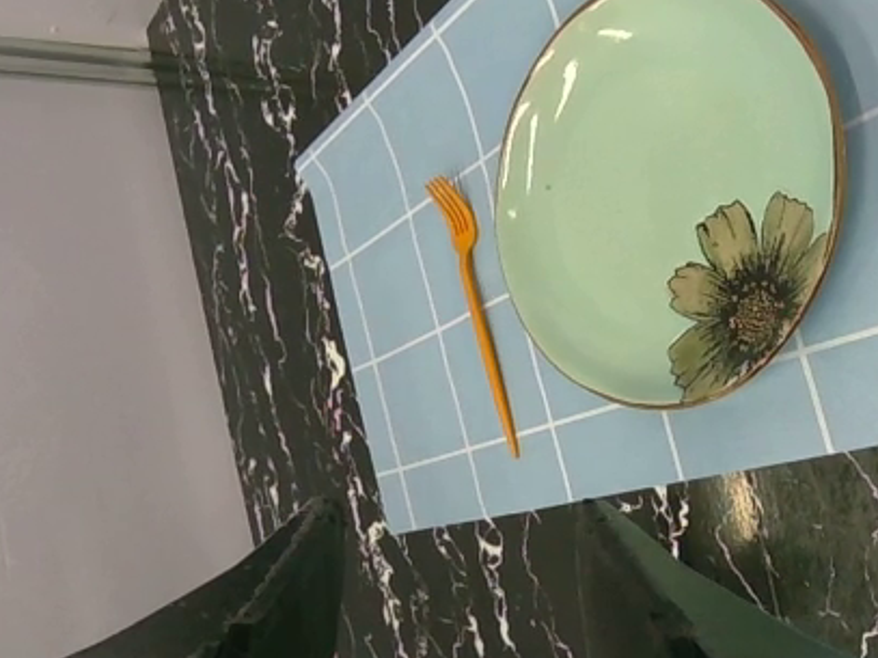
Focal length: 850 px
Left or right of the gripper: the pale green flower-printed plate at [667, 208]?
Right.

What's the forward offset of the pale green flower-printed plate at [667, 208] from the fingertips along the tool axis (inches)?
9.8in.

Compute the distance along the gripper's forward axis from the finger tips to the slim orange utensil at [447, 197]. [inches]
14.2in.

